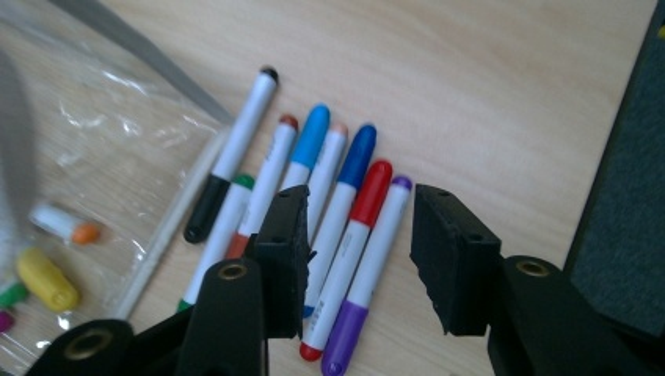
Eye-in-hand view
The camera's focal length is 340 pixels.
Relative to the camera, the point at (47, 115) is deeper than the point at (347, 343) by 5.0 centimeters.
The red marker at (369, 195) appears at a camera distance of 22.5 centimeters.
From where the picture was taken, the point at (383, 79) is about 25.9 centimeters away.
